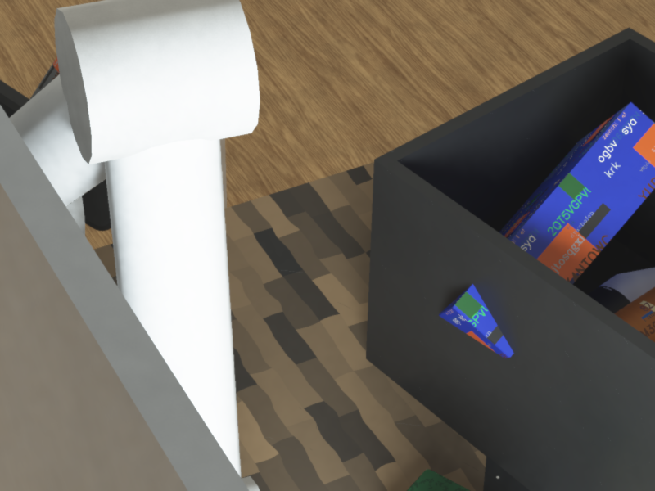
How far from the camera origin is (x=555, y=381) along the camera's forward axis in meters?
1.341

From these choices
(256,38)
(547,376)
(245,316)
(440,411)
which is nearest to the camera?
(547,376)

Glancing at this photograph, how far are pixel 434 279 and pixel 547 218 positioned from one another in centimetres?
10.3

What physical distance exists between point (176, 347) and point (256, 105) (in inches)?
6.79

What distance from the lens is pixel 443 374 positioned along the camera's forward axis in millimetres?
1460

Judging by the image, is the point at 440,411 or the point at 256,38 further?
the point at 256,38

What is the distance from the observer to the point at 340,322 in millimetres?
1584

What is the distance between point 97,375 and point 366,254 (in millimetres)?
943

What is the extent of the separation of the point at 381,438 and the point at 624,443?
244mm

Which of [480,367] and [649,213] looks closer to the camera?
[480,367]

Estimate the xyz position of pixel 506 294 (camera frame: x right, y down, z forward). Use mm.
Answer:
(136, 37, 1343)

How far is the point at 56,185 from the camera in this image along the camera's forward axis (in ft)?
3.586

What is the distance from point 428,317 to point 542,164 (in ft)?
0.660

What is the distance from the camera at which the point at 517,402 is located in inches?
54.85

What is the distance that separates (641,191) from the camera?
1398 millimetres

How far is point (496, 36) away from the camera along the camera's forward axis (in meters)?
3.604

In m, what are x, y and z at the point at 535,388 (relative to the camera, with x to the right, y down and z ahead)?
(0.160, 0.110, 1.366)

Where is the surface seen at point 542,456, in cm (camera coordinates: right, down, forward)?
(17.0, 16.7, 139.7)

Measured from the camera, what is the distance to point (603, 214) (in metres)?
1.392

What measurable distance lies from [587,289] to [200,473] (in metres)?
1.006

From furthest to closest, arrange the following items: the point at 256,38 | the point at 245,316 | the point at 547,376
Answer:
the point at 256,38, the point at 245,316, the point at 547,376

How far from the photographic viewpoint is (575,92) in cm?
152.8
